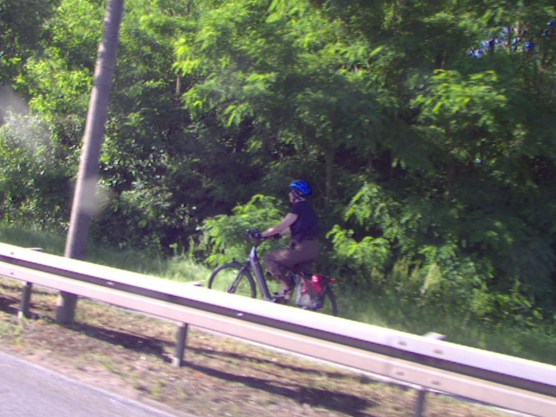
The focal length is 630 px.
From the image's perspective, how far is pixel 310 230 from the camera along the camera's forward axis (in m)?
7.46

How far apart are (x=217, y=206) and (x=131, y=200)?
1.87 metres

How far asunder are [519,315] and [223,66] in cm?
625

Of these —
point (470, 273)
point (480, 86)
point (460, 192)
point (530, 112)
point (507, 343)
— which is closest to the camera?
point (507, 343)

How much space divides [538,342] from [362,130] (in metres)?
3.54

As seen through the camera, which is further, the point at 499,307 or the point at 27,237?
the point at 27,237

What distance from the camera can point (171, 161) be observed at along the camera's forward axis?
1458 cm

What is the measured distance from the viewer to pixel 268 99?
9.40m

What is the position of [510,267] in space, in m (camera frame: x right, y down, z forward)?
(3.75, 0.94, 11.34)

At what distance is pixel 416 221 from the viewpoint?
1140 centimetres

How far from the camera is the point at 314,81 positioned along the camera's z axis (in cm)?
994

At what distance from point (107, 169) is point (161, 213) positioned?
5.92ft

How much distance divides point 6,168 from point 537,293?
34.9 feet

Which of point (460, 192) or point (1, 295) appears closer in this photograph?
point (1, 295)

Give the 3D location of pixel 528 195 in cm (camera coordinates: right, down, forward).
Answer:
(430, -23, 1207)

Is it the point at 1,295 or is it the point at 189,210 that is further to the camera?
the point at 189,210

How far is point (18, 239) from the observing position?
42.5ft

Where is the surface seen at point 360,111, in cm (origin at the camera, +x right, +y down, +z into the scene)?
(115, -137, 956)

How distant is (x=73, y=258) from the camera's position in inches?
243

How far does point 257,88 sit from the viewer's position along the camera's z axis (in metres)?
9.66

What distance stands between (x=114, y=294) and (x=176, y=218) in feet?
26.3

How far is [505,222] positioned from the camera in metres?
11.7

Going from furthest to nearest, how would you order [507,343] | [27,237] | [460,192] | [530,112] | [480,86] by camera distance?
[27,237] > [460,192] > [530,112] > [480,86] > [507,343]
